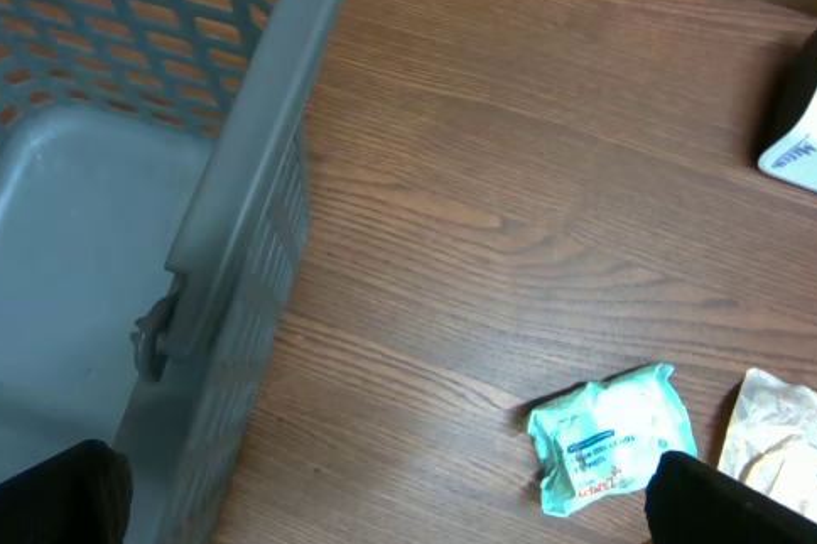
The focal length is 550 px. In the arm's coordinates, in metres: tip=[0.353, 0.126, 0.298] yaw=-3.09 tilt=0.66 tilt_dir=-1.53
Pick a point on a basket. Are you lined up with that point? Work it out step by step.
Basket: at (75, 173)
Where the gripper would land if lowered straight down: (376, 414)
Gap right in the image ≈ -0.224 m
Gap up in the image ≈ 0.170 m
Image right, in the arm's axes = (cos(yaw), sin(yaw)) = (cos(-3.09), sin(-3.09)) = (-0.999, -0.052)
Image up, in the arm's axes = (-sin(yaw), cos(yaw)) = (0.052, -0.999)
Move = gap right × image right + gap up × image up = -0.224 × (-0.999, -0.052) + 0.170 × (0.052, -0.999) = (0.233, -0.158) m
Goal = tip + move = (0.353, 0.126) + (0.233, -0.158) = (0.586, -0.032) m
Distance to move = √(0.233² + (-0.158)²) = 0.282 m
Lined up (within 0.02 m)? 0.282 ≥ 0.02, so no
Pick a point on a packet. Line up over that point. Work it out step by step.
Packet: at (605, 431)
Where the gripper would land if lowered straight down: (376, 414)
Gap right in the image ≈ 0.154 m
Gap up in the image ≈ -0.009 m
Image right, in the arm's axes = (cos(yaw), sin(yaw)) = (cos(-3.09), sin(-3.09)) = (-0.999, -0.052)
Image up, in the arm's axes = (-sin(yaw), cos(yaw)) = (0.052, -0.999)
Move = gap right × image right + gap up × image up = 0.154 × (-0.999, -0.052) + (-0.009) × (0.052, -0.999) = (-0.154, 0.001) m
Goal = tip + move = (0.353, 0.126) + (-0.154, 0.001) = (0.199, 0.127) m
Distance to move = √((-0.154)² + 0.001²) = 0.154 m
Lined up before moving (within 0.02 m)? 0.154 ≥ 0.02, so no
